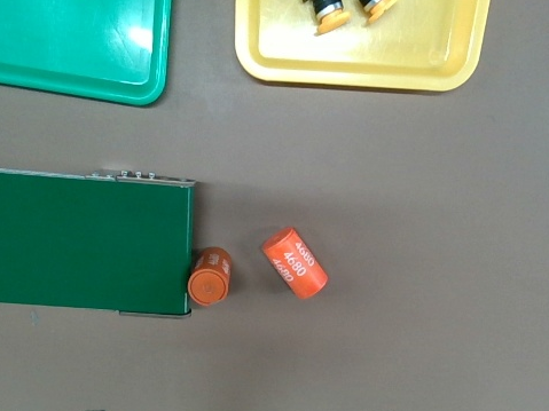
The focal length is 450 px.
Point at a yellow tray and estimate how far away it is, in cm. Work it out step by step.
Location: (406, 62)
Opposite edges: (235, 39), (483, 39)
Size in the image = 483 - 235 = 248 px
Actual size ≈ 26.9 cm
Depth = focal length × actual size / size in the image = 450 × 26.9 / 248 = 48.8 cm
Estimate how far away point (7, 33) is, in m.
0.479
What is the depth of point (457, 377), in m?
0.634
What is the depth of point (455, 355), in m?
0.623
